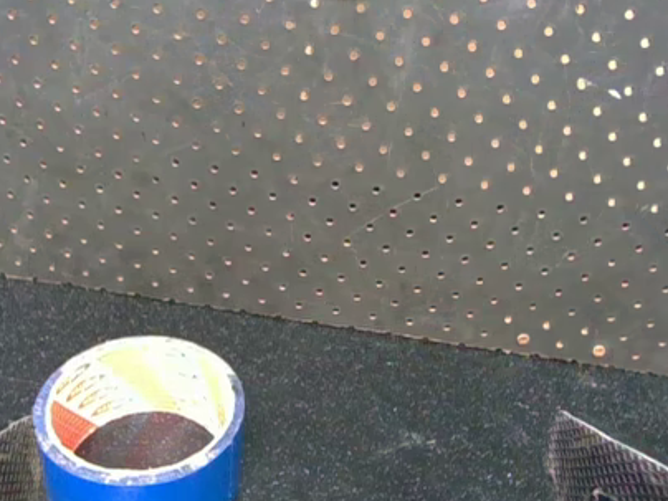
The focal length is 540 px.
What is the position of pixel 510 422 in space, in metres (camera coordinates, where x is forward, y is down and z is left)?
(0.327, 0.102, -0.104)

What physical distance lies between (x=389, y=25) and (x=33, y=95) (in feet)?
0.730

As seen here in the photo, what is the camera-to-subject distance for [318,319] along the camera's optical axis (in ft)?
1.258

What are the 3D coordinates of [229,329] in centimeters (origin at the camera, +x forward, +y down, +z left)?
(36.5, 5.4, 7.2)

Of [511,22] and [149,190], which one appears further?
[149,190]

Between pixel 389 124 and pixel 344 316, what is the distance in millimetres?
136

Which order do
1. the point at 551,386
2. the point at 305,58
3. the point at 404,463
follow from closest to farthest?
the point at 404,463 < the point at 305,58 < the point at 551,386

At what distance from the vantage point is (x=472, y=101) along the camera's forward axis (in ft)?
1.032

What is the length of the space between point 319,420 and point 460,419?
84 millimetres

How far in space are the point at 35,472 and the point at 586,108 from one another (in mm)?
317

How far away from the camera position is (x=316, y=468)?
0.278 metres

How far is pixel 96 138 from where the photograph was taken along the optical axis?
33.7 centimetres

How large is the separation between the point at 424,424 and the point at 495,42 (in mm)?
217

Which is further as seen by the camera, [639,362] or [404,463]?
[639,362]

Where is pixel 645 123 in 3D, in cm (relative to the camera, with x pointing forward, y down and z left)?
(31.5, -7.1, -17.3)

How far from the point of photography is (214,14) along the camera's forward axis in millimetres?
302

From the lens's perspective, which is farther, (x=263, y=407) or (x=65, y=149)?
(x=65, y=149)

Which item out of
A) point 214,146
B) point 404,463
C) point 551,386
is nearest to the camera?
point 404,463

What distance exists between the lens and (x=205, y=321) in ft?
1.210

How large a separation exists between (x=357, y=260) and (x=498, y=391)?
0.121m

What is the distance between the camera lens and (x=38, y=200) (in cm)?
35.8

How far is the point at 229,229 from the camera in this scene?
0.358 m

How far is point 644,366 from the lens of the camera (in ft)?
1.258
